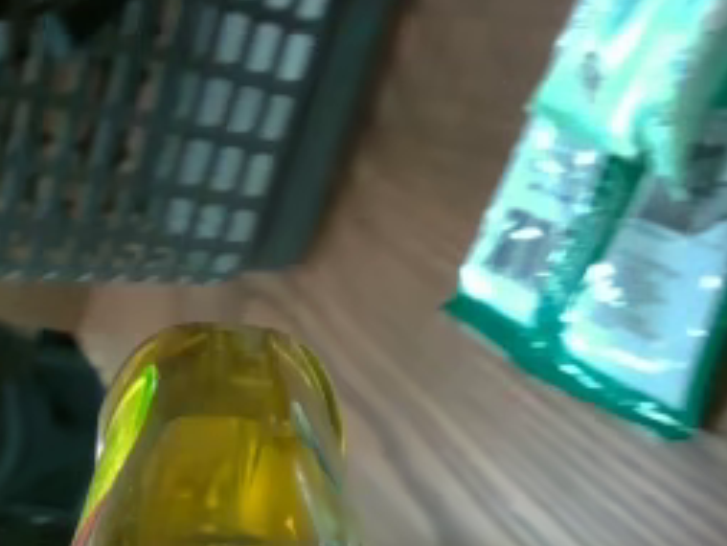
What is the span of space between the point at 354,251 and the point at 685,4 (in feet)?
0.86

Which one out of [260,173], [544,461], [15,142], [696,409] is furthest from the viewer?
[260,173]

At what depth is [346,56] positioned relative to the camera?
58.3 cm

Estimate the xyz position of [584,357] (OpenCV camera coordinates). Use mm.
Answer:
(89, 36, 399)

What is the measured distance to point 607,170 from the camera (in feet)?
1.34

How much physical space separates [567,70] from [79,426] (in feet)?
5.11

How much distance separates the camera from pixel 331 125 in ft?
1.95

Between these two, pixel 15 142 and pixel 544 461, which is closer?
pixel 544 461

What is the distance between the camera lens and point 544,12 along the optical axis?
0.48m

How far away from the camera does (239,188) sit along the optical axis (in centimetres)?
57.5

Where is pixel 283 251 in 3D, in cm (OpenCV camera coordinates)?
(-5.4, -1.3, 61.3)

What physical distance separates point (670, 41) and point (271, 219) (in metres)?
0.30

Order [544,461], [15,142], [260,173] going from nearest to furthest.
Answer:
1. [544,461]
2. [15,142]
3. [260,173]

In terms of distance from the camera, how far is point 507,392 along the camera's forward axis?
0.45 meters

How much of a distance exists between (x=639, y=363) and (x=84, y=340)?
0.69 metres

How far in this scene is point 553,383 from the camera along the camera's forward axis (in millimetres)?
407

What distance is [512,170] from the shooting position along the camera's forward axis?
44.7 cm

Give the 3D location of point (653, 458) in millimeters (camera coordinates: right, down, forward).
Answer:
(112, 73, 381)

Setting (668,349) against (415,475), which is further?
(415,475)

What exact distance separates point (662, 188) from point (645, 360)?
6.7cm

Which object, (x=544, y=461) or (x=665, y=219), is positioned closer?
(x=665, y=219)

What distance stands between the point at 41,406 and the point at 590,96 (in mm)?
1545

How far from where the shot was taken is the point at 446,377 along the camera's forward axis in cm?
48.7
